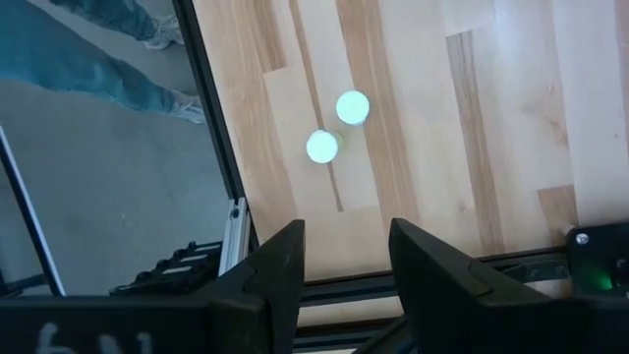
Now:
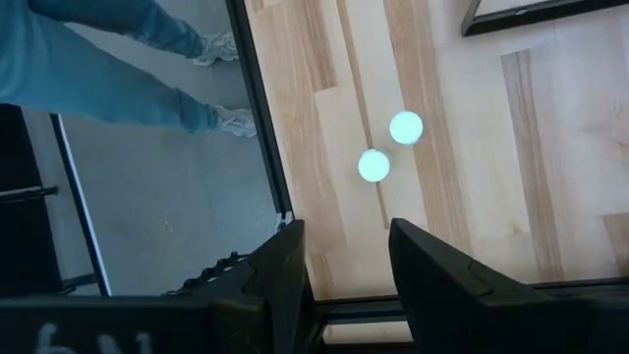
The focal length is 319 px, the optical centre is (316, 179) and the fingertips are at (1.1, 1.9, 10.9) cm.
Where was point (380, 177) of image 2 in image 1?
[329, 158]
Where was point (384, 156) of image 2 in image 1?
[332, 137]
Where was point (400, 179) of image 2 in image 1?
[350, 160]
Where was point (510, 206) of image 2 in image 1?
[456, 185]
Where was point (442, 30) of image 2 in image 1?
[390, 10]
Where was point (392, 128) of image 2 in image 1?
[339, 108]
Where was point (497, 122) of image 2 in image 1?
[443, 102]
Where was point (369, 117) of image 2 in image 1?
[318, 97]
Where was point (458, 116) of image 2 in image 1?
[406, 96]
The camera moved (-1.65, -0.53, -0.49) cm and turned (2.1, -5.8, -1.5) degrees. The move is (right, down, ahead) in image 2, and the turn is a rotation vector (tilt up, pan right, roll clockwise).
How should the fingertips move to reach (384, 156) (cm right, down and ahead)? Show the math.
Match in image 1: (332, 137)
Lens distortion: small
Without the rotation = (332, 137) rotated by (-2.1, 5.8, 1.5) degrees = (365, 149)
Parallax in x = 365 - 384 = -19 px
Pixels from centre = 365 - 316 = 49 px
Depth = (focal length * move right - pixels from centre * move ahead) / parallax = (319 * (-1.65) - 49 * (-0.49)) / (-19) = (-526.35 - (-24.01)) / (-19) = -502.34 / (-19) = 26.4 cm
Right of the camera = (x - centre x) * depth / focal length = (384 - 316) * 26.4 / 319 = 5.6 cm
Down from the camera = (y - centre y) * depth / focal length = (156 - 179) * 26.4 / 319 = -1.9 cm
From the fingertips = (right, down, depth) - fingertips = (5.6, -1.9, 26.4) - (1.1, 1.9, 10.9) = (4.5, -3.8, 15.5) cm
Is that point where the fingertips would close? no
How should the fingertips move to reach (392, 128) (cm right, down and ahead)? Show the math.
Match in image 1: (339, 108)
Lens distortion: small
Without the rotation = (339, 108) rotated by (-2.1, 5.8, 1.5) degrees = (373, 120)
Parallax in x = 373 - 392 = -19 px
Pixels from centre = 373 - 316 = 57 px
Depth = (focal length * move right - pixels from centre * move ahead) / parallax = (319 * (-1.65) - 57 * (-0.49)) / (-19) = (-526.35 - (-27.93)) / (-19) = -498.42 / (-19) = 26.2 cm
Right of the camera = (x - centre x) * depth / focal length = (392 - 316) * 26.2 / 319 = 6.2 cm
Down from the camera = (y - centre y) * depth / focal length = (128 - 179) * 26.2 / 319 = -4.2 cm
From the fingertips = (right, down, depth) - fingertips = (6.2, -4.2, 26.2) - (1.1, 1.9, 10.9) = (5.1, -6.1, 15.3) cm
Is that point where the fingertips would close? no
